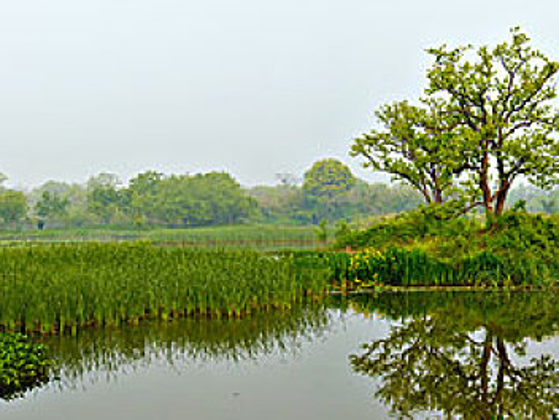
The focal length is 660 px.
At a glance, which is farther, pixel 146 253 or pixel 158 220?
pixel 158 220

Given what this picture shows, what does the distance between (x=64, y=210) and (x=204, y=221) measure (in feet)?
42.8

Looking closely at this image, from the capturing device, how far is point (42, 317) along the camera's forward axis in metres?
7.89

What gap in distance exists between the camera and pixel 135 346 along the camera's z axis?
7.55 m

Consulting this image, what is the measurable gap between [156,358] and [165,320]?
221 centimetres

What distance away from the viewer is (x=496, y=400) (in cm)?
552

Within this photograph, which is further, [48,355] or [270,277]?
[270,277]

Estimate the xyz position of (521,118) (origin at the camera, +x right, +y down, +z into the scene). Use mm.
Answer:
(6188, -2351, 17441)

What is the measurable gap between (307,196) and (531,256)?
56.9 m

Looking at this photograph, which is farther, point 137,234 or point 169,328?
point 137,234

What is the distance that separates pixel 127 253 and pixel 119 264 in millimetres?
1335

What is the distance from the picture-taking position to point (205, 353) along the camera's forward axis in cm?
732

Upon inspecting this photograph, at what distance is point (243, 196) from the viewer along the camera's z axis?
64222mm

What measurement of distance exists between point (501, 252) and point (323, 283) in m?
4.79

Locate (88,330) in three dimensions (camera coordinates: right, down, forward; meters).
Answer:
(-2.48, 1.55, 8.30)

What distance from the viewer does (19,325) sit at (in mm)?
7956

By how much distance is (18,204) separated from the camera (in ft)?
176

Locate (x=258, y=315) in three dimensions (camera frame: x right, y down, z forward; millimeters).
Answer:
(-344, 1594, 9901)

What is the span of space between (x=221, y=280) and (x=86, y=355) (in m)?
3.38

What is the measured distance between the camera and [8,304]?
25.8ft

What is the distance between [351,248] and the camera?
1784cm

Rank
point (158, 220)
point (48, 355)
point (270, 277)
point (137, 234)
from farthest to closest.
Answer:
1. point (158, 220)
2. point (137, 234)
3. point (270, 277)
4. point (48, 355)

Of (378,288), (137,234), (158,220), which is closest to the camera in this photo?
(378,288)
